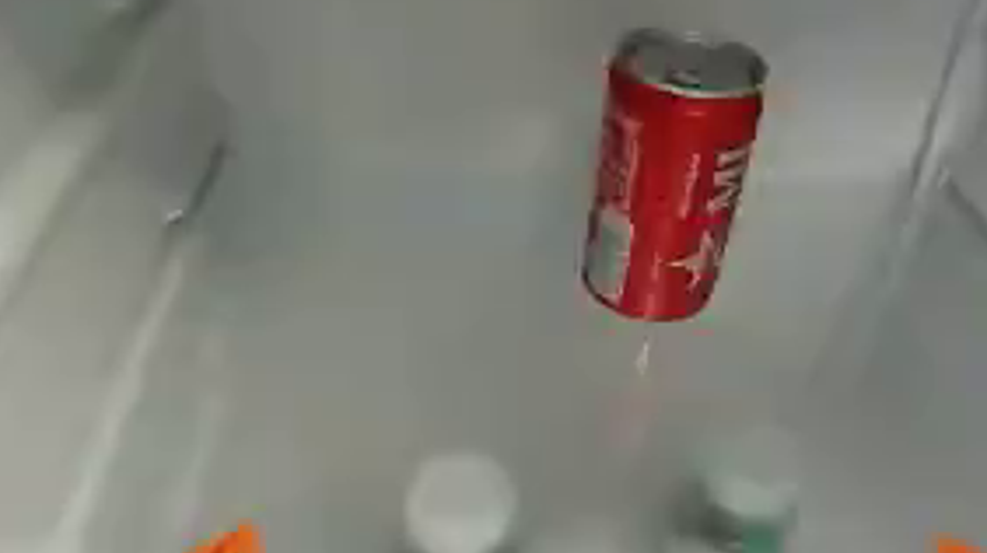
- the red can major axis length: 4.4 inches
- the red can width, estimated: 2.1 inches
